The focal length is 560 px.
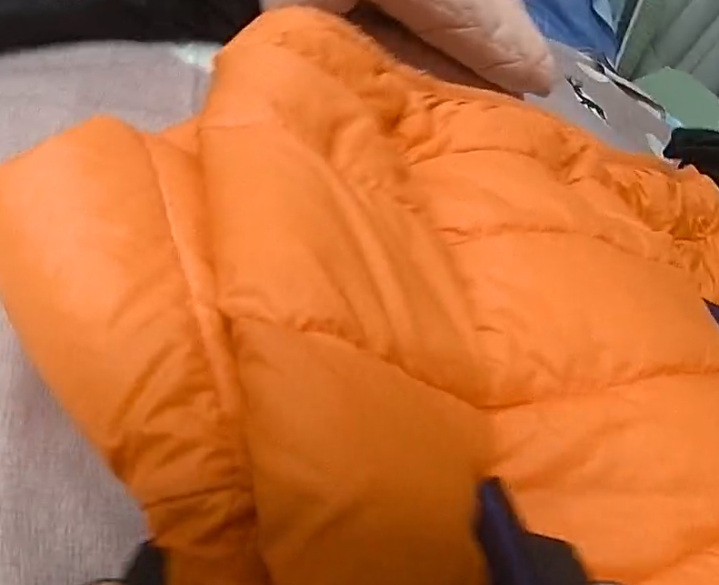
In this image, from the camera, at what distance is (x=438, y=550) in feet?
0.314

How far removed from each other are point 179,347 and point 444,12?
0.269m

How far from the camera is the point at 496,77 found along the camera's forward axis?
0.343 meters

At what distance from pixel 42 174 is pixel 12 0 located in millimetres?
166

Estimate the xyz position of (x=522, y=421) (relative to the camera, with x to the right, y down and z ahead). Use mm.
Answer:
(38, 29, 125)

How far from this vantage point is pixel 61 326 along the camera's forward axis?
96 millimetres

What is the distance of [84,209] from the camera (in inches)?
4.22

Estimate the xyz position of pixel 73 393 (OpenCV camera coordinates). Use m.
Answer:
(-0.053, 0.018, 0.094)

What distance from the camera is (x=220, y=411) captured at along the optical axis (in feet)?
0.315

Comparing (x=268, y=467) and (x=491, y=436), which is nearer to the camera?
(x=268, y=467)

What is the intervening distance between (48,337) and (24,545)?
50 mm

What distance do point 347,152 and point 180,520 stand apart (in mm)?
105

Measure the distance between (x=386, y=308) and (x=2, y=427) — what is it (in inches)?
3.85

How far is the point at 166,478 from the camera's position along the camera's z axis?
9.0cm

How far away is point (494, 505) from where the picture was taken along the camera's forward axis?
0.338 feet

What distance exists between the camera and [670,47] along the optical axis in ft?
4.612

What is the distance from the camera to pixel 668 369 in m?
0.145

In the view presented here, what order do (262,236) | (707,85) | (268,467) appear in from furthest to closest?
1. (707,85)
2. (262,236)
3. (268,467)

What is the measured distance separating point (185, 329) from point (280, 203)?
3.5cm

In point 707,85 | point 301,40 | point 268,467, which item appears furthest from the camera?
point 707,85

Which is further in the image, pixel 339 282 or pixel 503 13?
pixel 503 13

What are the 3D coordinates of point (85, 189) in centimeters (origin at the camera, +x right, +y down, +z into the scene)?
(-5.9, -2.3, 11.0)

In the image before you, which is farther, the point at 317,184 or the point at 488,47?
the point at 488,47
